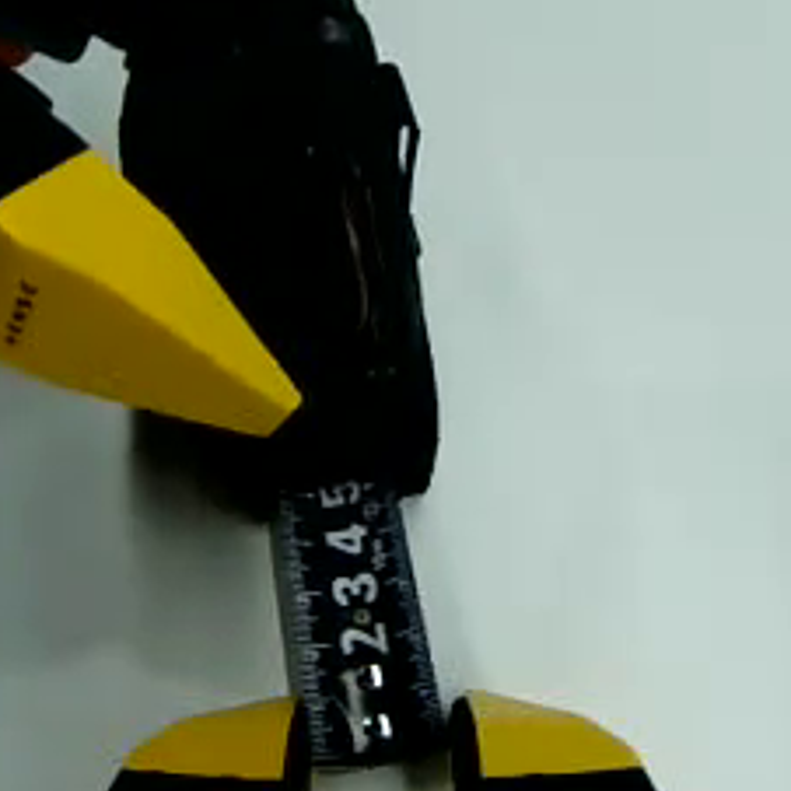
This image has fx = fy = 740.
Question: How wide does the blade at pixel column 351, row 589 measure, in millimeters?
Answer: Around 24 mm

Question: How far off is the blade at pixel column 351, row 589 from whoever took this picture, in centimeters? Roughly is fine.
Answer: Around 13 cm

